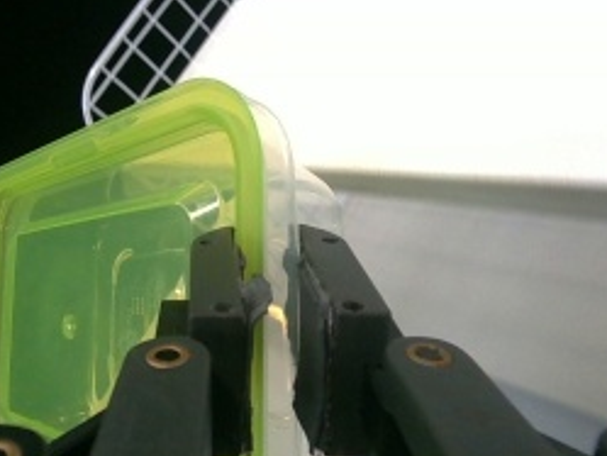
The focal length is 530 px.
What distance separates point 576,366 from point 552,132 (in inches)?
7.57

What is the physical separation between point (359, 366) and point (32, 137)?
1187mm

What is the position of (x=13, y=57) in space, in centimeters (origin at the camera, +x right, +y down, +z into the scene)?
(-60.5, -35.9, 103.0)

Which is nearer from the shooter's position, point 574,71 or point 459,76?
point 574,71

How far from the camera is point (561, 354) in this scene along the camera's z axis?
11.82 inches

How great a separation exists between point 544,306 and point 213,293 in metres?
0.281

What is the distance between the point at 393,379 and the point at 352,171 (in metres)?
0.119

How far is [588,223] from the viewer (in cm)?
33.5

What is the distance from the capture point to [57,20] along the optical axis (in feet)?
3.528

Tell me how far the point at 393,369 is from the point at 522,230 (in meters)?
0.311

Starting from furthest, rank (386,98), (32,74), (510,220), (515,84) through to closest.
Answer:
(32,74) → (510,220) → (386,98) → (515,84)

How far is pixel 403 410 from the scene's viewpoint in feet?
0.222

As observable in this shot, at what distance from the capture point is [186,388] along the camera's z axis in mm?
65

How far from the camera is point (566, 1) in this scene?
0.169 m

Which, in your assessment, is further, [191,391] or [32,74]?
[32,74]

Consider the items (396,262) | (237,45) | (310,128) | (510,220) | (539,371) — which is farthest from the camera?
(396,262)

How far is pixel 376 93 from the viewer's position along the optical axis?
20.1 centimetres

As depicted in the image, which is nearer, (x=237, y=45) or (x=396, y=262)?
(x=237, y=45)

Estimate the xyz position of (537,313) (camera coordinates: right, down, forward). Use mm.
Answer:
(129, 48, 321)

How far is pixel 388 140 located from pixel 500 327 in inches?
7.53

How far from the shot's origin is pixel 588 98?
0.143 meters

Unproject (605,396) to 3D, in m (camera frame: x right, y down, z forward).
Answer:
(0.143, 0.081, 0.277)

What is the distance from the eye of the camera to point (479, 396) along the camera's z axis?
68 mm
